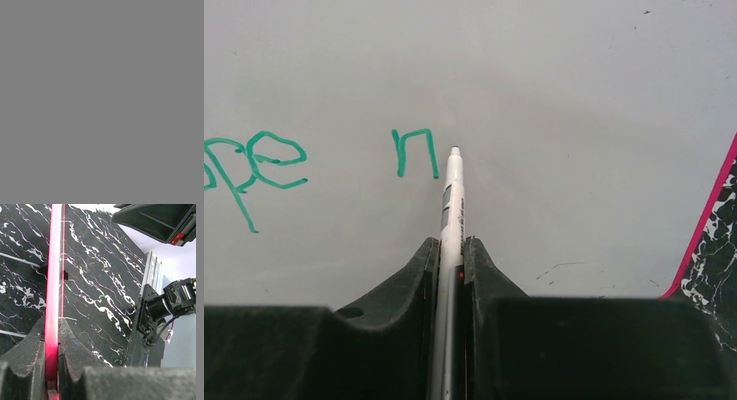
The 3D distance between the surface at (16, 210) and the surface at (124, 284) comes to 36.0 cm.
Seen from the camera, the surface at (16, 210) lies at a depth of 47.8 cm.
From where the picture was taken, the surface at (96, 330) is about 51.4 cm away.
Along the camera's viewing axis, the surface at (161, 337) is 70.7 cm out.
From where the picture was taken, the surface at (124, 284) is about 68.1 cm away.
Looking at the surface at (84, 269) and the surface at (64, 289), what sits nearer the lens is the surface at (64, 289).
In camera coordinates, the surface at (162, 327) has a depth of 72.1 cm.
